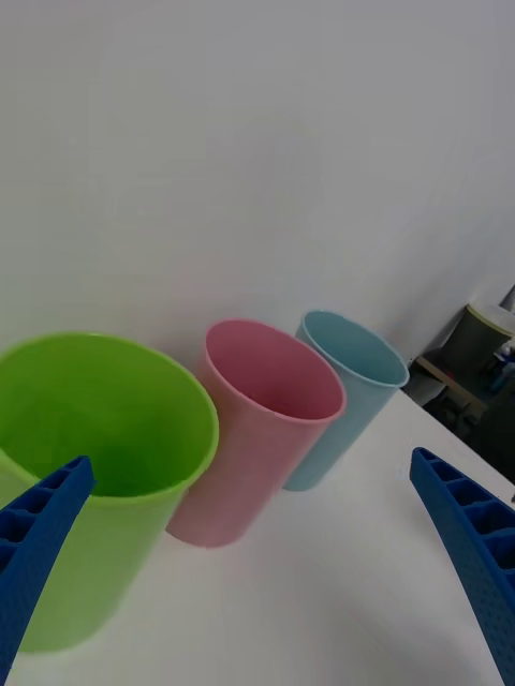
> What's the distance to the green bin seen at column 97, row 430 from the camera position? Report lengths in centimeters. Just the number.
40.7
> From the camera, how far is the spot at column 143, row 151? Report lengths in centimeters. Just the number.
39.0
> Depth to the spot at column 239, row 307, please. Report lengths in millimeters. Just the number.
617
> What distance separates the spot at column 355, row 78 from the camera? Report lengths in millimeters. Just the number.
510
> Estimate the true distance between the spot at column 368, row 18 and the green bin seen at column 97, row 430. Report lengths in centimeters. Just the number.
53.4
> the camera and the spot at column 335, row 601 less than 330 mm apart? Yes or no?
no
